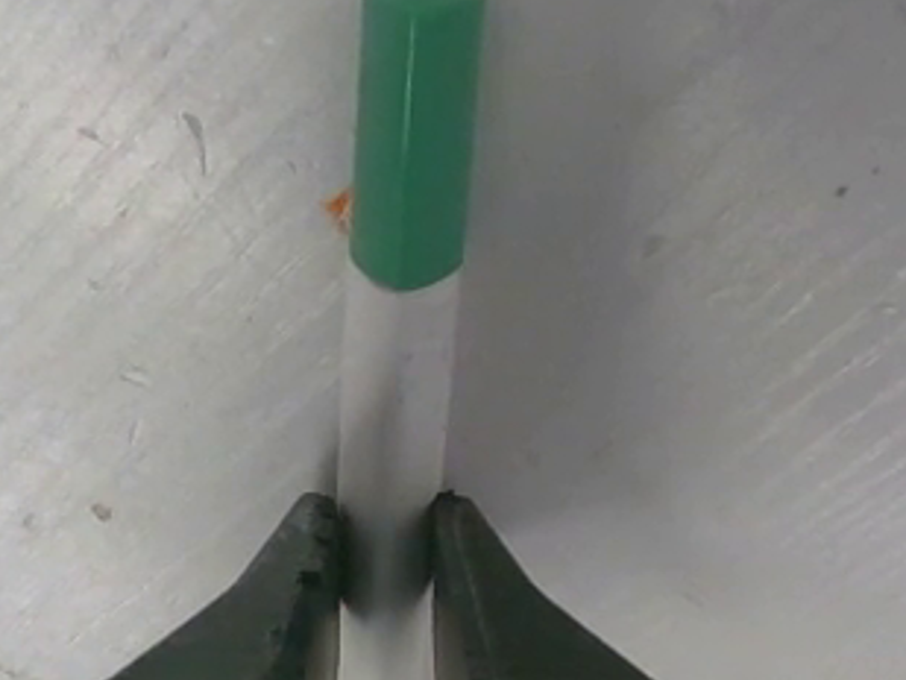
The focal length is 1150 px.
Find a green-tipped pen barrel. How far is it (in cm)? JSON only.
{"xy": [417, 80], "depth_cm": 11.5}
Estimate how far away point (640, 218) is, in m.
0.13
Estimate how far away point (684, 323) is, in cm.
13.3
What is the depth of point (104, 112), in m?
0.12
